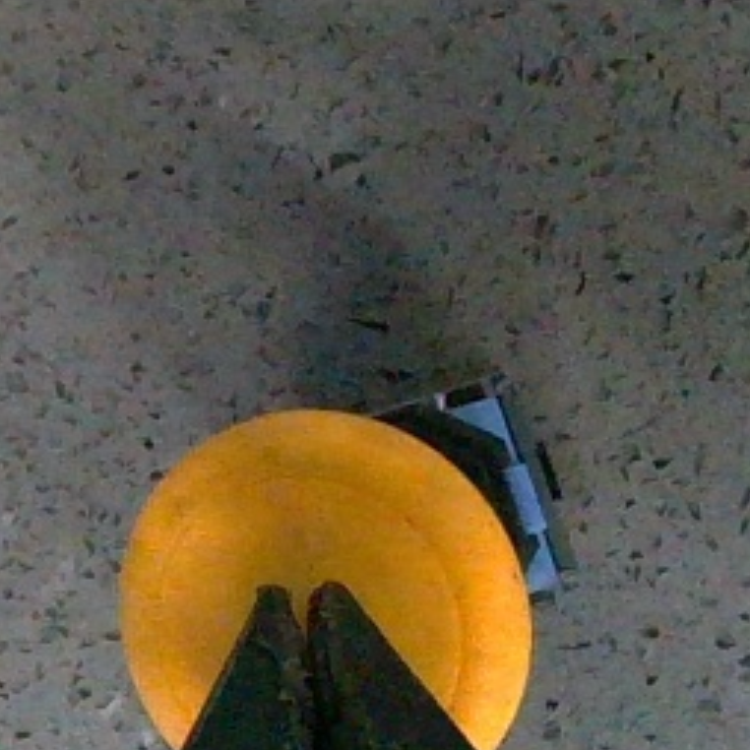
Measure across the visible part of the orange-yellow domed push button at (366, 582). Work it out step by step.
Real size ≈ 3.4 cm
Edge pixels: (122, 576), (523, 587)
Apparent size = √((523 - 122)² + (587 - 576)²) = 401 px
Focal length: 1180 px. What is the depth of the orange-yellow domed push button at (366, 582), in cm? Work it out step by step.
Distance = focal length × real size / apparent size = 1180 × 3.4 / 401 = 10.0 cm
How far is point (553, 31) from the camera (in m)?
0.155
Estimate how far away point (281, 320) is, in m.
0.169
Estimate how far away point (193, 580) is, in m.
0.101
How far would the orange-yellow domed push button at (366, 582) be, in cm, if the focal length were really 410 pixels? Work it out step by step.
Distance = focal length × real size / apparent size = 410 × 3.4 / 401 = 3.5 cm
